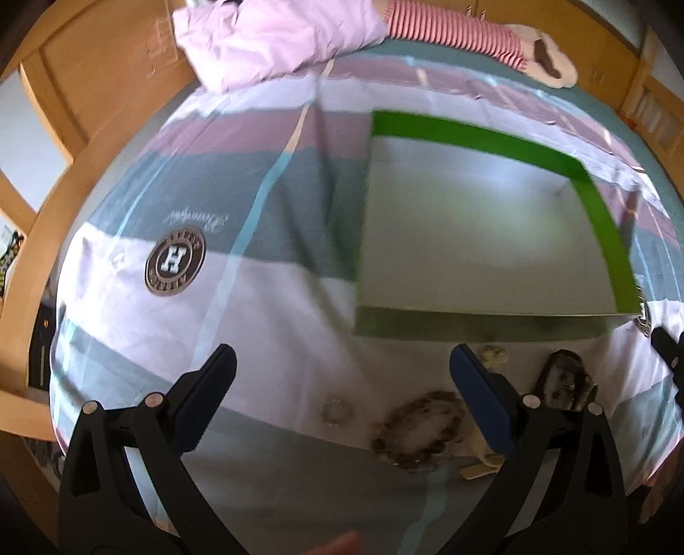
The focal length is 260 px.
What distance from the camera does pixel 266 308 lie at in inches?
8.27

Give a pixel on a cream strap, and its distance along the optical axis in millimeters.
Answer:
[478, 468], 140 millimeters

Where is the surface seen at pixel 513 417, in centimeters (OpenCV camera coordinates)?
(5.2, 4.4, 5.8)

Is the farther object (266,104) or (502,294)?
(266,104)

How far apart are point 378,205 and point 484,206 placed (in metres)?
0.12

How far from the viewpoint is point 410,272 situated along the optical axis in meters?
0.22

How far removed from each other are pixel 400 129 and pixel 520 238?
0.564 feet

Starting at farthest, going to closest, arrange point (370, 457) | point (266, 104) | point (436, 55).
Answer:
1. point (436, 55)
2. point (266, 104)
3. point (370, 457)

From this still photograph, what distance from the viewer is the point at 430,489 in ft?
0.45

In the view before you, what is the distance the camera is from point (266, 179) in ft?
0.91

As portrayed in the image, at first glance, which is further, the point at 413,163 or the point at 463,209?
the point at 413,163

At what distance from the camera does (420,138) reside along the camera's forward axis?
245 millimetres

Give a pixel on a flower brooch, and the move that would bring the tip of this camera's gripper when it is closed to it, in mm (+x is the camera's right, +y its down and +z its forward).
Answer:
(491, 354), offset (119, 31, 47)

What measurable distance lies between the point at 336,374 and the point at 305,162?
0.23 metres

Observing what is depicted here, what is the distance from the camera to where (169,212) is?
0.27m

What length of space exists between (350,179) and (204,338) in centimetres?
21.5

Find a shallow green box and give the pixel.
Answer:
[602,222]

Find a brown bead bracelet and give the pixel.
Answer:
(416, 436)

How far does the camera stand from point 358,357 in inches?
7.51

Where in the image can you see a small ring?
(337,412)

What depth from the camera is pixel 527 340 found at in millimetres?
182

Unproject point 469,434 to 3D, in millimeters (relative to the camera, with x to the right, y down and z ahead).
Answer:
(98, 126, 157)
